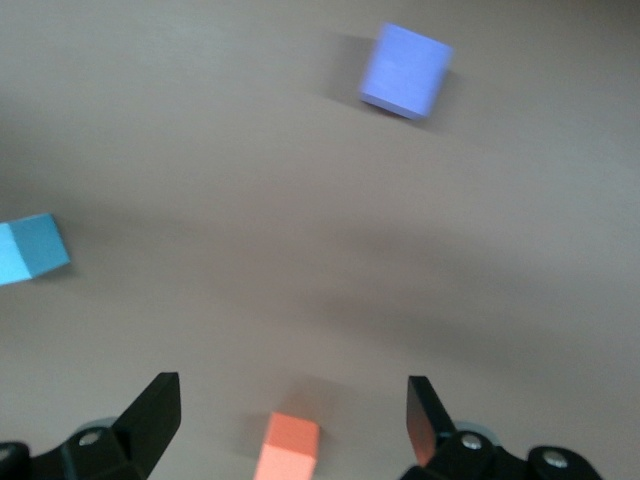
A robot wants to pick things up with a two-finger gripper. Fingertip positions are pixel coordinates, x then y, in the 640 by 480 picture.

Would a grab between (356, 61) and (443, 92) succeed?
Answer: Yes

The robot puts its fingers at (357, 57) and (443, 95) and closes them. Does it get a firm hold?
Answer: Yes

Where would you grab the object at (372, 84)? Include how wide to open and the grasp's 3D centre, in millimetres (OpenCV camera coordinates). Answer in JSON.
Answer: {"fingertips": [[360, 60], [440, 91]], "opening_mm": 81, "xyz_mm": [74, -156, 364]}

